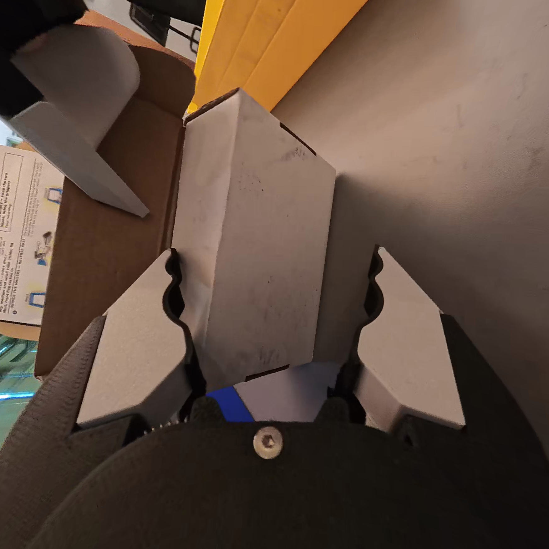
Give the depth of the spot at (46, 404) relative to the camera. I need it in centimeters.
6
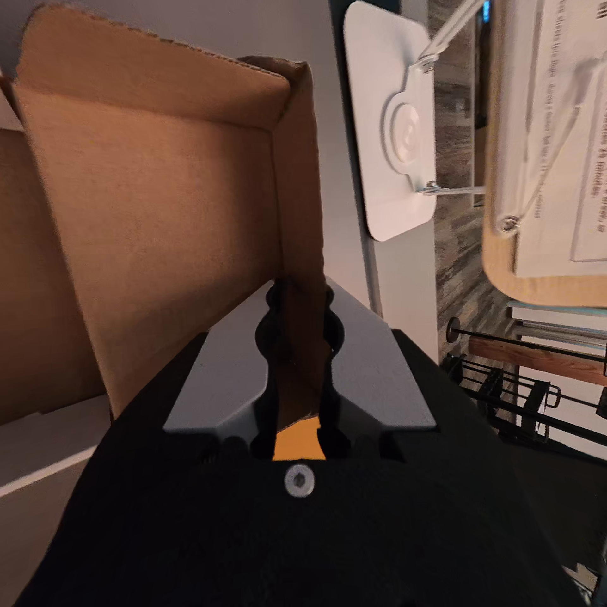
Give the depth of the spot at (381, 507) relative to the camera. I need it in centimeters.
5
